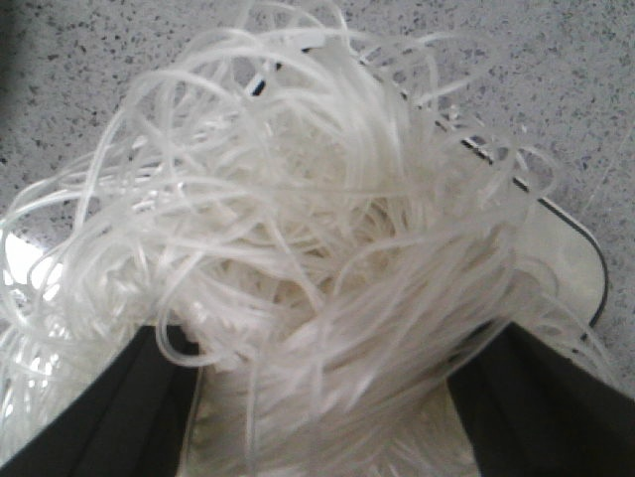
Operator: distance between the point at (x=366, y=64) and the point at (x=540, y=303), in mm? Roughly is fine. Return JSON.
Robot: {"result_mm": 105}
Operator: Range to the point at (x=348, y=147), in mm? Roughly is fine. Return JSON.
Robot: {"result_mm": 114}
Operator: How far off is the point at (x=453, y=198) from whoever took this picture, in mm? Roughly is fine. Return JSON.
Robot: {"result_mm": 111}
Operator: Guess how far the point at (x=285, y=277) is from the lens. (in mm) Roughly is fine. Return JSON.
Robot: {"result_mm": 102}
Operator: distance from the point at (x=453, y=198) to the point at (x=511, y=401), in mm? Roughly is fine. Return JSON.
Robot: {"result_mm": 45}
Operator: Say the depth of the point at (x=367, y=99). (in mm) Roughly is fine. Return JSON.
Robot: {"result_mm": 119}
